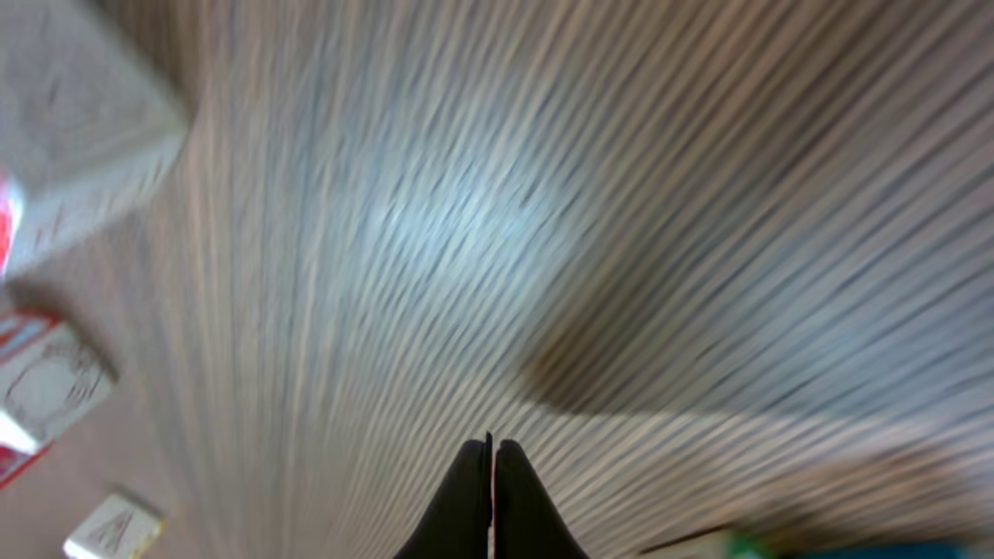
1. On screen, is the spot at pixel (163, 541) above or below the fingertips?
below
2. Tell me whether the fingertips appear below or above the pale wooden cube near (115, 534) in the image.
above
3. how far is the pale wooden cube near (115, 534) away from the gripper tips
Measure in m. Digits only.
0.278
